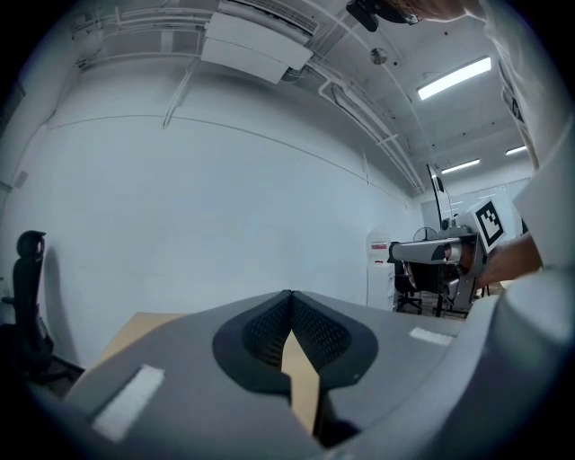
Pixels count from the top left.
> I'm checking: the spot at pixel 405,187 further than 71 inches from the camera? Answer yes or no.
Yes.
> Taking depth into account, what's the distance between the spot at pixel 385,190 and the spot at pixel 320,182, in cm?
196.1 centimeters.
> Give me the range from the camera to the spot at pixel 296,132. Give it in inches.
50.3 inches.
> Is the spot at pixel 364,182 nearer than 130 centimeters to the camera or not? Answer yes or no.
No.
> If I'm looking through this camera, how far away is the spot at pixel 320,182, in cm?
134.3 centimeters.
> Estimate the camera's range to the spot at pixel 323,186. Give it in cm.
136.1 centimeters.
